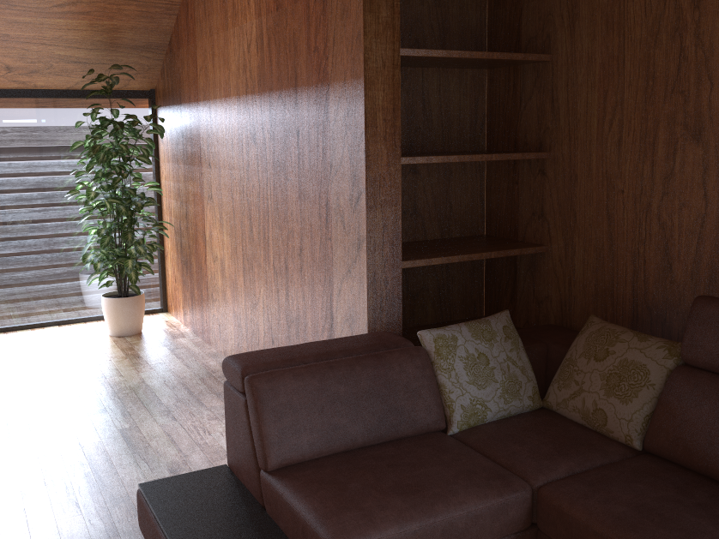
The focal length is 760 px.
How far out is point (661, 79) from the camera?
253cm

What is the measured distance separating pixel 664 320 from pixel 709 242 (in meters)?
0.33

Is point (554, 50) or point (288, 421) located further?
point (554, 50)

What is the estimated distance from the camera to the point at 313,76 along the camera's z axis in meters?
2.94

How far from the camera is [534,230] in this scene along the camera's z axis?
316cm

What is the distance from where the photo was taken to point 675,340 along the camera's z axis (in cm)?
259

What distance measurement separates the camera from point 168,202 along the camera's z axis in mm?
5122

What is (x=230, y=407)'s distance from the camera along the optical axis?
2399 mm

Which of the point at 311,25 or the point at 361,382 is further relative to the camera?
the point at 311,25

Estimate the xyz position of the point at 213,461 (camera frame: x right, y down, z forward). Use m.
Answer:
(-0.57, 0.74, 2.96)

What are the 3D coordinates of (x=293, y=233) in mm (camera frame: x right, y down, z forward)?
(-282, -155, 3263)

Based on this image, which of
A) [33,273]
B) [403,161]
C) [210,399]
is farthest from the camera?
[33,273]

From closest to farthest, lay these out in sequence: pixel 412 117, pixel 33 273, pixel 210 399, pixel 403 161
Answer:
pixel 403 161, pixel 412 117, pixel 210 399, pixel 33 273

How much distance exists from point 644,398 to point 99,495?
1.86 m

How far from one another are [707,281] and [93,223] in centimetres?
375

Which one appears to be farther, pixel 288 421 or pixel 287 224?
pixel 287 224

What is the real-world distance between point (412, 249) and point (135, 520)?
55.6 inches

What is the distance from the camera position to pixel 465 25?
10.6ft

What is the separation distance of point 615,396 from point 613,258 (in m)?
0.65

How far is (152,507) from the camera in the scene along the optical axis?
222cm

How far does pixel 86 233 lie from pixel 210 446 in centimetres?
256

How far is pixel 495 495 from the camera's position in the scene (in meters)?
2.03

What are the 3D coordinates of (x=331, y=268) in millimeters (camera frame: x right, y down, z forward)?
(-109, -4, 2965)
